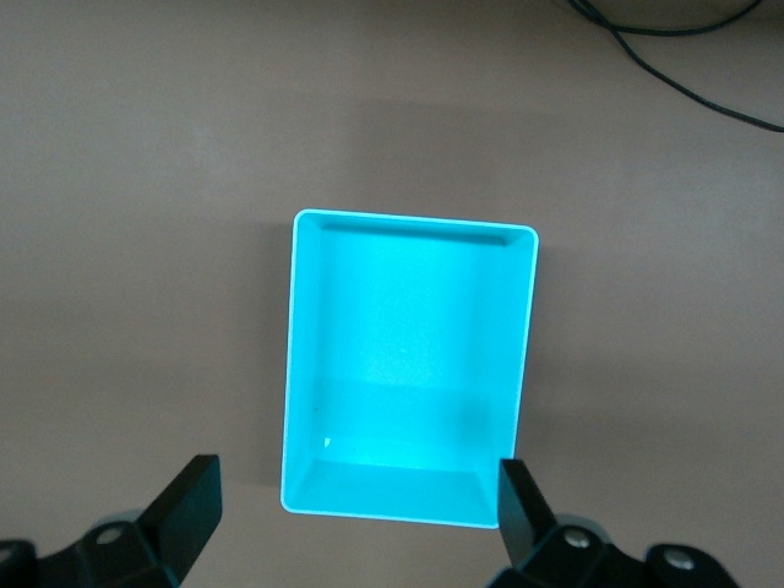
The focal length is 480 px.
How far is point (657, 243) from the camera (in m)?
0.563
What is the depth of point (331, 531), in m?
0.616
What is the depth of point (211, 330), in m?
0.589
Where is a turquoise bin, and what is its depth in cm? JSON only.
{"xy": [409, 311], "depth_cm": 57.9}
